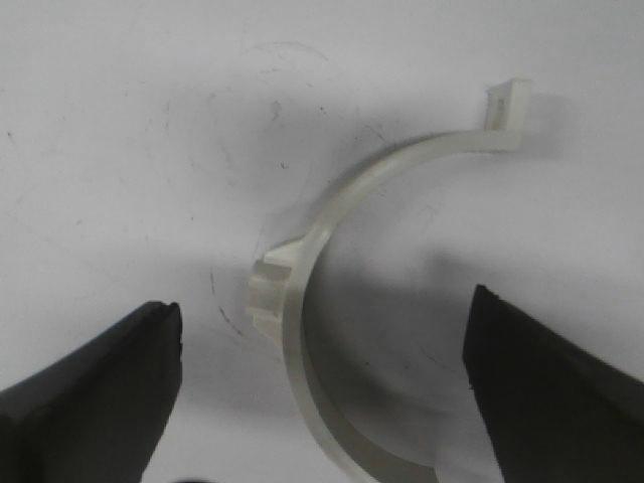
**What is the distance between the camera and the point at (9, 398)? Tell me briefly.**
2.7 inches, roughly.

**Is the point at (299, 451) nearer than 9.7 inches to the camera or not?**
Yep

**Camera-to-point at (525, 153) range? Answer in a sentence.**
The point at (525, 153) sits about 6.4 inches away.

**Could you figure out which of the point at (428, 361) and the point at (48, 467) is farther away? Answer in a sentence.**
The point at (428, 361) is farther.

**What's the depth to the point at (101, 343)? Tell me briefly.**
About 3.5 inches.

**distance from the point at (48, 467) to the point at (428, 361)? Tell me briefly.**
5.0 inches

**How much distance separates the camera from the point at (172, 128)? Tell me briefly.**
Roughly 6.5 inches.

